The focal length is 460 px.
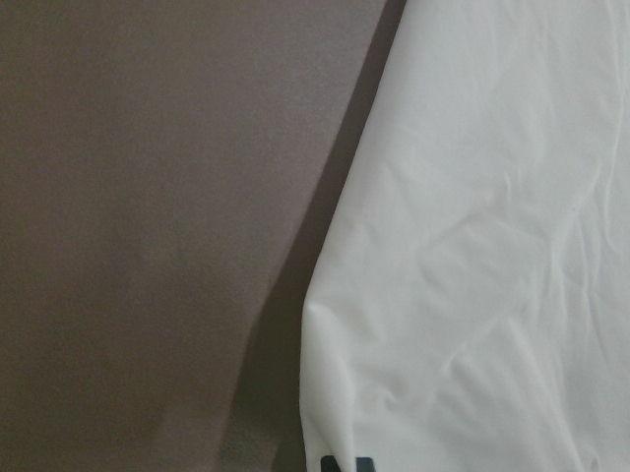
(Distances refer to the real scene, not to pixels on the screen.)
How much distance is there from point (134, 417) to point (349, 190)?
10.9 cm

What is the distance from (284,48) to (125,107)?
0.07m

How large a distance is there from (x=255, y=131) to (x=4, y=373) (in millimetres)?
106

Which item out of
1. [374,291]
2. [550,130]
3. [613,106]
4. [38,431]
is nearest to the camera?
[38,431]

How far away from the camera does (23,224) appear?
0.12 m

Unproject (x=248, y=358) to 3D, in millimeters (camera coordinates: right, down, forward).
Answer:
(-23, 41, 157)

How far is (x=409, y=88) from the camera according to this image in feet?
0.65

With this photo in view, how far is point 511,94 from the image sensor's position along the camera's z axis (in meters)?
0.24

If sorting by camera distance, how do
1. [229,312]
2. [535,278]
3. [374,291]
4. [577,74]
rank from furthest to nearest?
[577,74]
[535,278]
[374,291]
[229,312]

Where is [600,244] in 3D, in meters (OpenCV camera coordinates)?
(0.182, 0.004, 0.291)

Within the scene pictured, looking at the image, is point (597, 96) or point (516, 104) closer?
point (516, 104)

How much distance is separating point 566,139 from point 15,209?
27.9cm

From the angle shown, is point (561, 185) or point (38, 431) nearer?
point (38, 431)

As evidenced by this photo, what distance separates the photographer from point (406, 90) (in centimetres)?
19.8

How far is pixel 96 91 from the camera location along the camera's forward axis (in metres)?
0.14

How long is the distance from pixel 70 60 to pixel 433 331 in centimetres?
16.3

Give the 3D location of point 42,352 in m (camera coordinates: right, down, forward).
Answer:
(-0.074, 0.031, 0.125)

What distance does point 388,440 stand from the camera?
0.577 ft

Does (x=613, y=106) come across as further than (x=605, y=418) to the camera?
Yes

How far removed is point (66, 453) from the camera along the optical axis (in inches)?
4.96

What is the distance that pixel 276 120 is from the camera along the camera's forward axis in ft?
0.56

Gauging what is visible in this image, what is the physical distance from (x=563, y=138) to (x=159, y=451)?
0.869 ft

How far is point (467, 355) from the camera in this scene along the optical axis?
20.2cm
